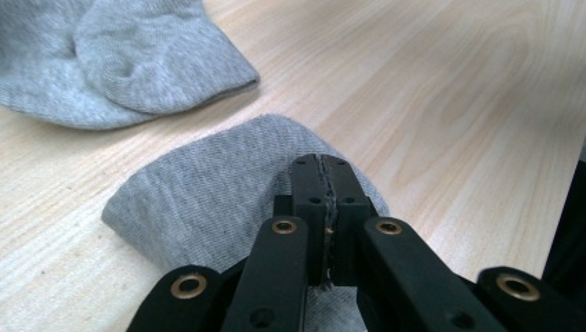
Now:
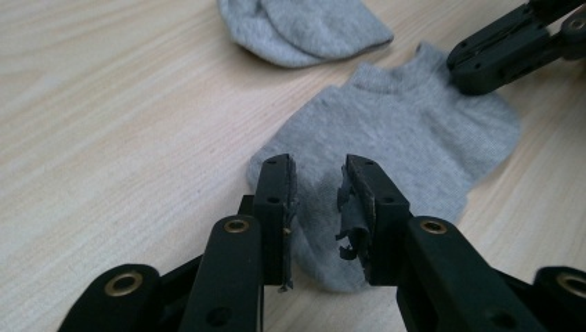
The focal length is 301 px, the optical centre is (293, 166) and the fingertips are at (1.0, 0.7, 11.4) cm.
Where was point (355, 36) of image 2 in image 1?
[196, 82]
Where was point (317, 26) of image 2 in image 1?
[151, 69]
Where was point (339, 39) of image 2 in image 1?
[176, 86]
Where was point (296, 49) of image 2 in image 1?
[112, 103]
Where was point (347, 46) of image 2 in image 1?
[185, 96]
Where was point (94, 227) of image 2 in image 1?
out of view
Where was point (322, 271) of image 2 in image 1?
out of view
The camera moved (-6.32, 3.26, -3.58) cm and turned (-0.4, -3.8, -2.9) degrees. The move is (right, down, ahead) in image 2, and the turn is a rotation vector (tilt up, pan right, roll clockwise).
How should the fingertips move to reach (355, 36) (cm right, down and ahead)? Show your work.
Same point in image 1: (196, 82)
Lens distortion: small
Corrected for the turn = (196, 82) rotated by (0.4, 3.8, 2.9) degrees = (222, 77)
Parallax in x = 222 - 355 = -133 px
Pixels from centre = 222 - 293 = -71 px
Depth = (focal length * move right - pixels from centre * move ahead) / parallax = (301 * (-6.32) - (-71) * (-3.58)) / (-133) = (-1902.32 - 254.18) / (-133) = -2156.5 / (-133) = 16.2 cm
Right of the camera = (x - centre x) * depth / focal length = (355 - 293) * 16.2 / 301 = 3.3 cm
Down from the camera = (y - centre y) * depth / focal length = (36 - 166) * 16.2 / 301 = -7.0 cm
Offset = (right, down, depth) - fingertips = (3.3, -7.0, 16.2) - (1.0, 0.7, 11.4) = (2.3, -7.7, 4.8) cm
Between the fingers? no
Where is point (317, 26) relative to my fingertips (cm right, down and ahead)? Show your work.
Same point in image 1: (151, 69)
Lens distortion: small
Corrected for the turn = (151, 69) rotated by (0.4, 3.8, 2.9) degrees = (179, 63)
Parallax in x = 179 - 317 = -138 px
Pixels from centre = 179 - 293 = -114 px
Depth = (focal length * move right - pixels from centre * move ahead) / parallax = (301 * (-6.32) - (-114) * (-3.58)) / (-138) = (-1902.32 - 408.12) / (-138) = -2310.44 / (-138) = 16.7 cm
Right of the camera = (x - centre x) * depth / focal length = (317 - 293) * 16.7 / 301 = 1.3 cm
Down from the camera = (y - centre y) * depth / focal length = (26 - 166) * 16.7 / 301 = -7.8 cm
Offset = (right, down, depth) - fingertips = (1.3, -7.8, 16.7) - (1.0, 0.7, 11.4) = (0.3, -8.5, 5.3) cm
Between the fingers? no
